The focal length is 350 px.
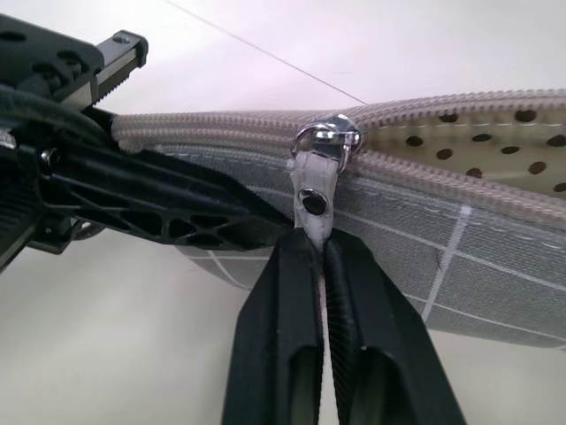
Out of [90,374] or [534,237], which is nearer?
[534,237]

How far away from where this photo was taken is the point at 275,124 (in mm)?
84

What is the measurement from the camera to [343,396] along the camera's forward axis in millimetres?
65

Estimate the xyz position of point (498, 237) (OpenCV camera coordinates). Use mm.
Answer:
(53, 6, 83)

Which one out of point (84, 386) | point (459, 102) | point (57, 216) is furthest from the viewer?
point (84, 386)

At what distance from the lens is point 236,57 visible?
35.4cm

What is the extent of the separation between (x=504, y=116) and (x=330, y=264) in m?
0.053

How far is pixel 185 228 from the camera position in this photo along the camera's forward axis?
10.8 cm

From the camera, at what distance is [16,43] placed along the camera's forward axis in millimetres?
97

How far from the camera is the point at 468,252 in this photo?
90 millimetres

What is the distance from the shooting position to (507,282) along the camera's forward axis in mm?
94

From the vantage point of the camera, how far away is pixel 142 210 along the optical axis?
102mm

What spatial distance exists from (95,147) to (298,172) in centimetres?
6.0

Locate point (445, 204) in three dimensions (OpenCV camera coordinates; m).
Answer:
(0.039, -0.002, 0.082)

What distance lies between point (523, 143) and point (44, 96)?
12.1 cm

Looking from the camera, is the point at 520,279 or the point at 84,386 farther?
the point at 84,386

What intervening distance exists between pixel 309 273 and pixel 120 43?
119 mm

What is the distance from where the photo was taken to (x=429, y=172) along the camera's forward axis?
7.9 cm

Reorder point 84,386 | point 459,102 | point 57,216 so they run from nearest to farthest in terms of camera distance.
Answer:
point 459,102 → point 57,216 → point 84,386

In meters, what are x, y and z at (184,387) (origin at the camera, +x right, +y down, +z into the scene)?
(-0.044, 0.082, 0.161)

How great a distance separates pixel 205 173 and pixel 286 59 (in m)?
0.292
